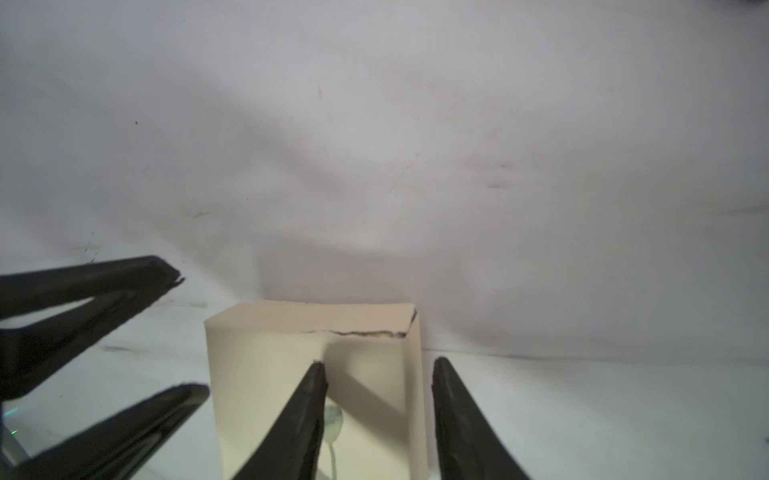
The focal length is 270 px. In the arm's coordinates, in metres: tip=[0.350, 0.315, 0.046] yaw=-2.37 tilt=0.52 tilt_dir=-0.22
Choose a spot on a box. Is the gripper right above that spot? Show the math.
Box: at (268, 376)
Spot straight below the gripper: (377, 383)
Error right in the picture ~ -0.042 m
Error up in the picture ~ -0.003 m
Picture right, in the arm's axes = (cos(yaw), sin(yaw)) = (cos(-2.37), sin(-2.37)) = (-0.717, -0.697)
Picture up, in the arm's axes = (-sin(yaw), cos(yaw)) = (0.697, -0.717)
Move = error right * picture right + error up * picture up = -0.042 * (-0.717, -0.697) + (-0.003) * (0.697, -0.717) = (0.028, 0.031) m
New position = tip + move = (0.350, 0.315) + (0.028, 0.031) = (0.378, 0.346) m
Distance to move = sqrt(0.028**2 + 0.031**2) = 0.042 m
Lined up (within 0.02 m)? 0.042 >= 0.02, so no
